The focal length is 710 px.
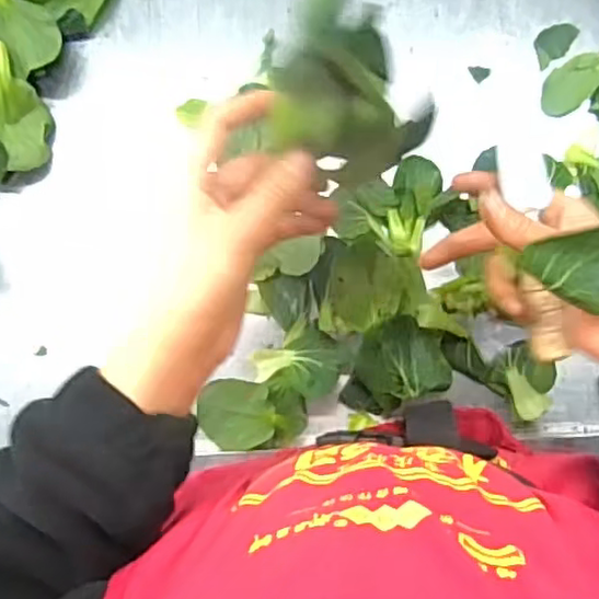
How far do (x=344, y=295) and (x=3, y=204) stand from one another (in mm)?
309

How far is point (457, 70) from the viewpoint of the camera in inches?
23.79

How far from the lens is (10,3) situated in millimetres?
610

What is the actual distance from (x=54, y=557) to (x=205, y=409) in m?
0.25

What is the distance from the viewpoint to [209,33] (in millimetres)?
629

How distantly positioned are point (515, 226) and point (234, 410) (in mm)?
278

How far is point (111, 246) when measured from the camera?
626 mm

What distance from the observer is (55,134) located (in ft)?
2.07

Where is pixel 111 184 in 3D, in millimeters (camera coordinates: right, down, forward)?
(-158, -96, 631)

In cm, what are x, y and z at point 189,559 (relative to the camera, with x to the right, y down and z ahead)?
(-4.5, 11.1, 29.8)

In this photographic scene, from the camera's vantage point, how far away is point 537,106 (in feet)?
1.95

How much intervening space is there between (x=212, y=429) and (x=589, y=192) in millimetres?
365

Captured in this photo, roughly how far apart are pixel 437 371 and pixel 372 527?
0.28m

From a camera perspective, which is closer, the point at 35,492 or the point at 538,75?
the point at 35,492

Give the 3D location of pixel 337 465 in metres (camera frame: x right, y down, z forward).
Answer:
(0.020, 0.081, 0.337)

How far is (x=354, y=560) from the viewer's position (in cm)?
24.6

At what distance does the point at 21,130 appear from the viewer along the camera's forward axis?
1.993ft

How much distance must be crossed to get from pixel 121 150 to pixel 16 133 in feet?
0.26

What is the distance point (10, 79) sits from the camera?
59.6 cm
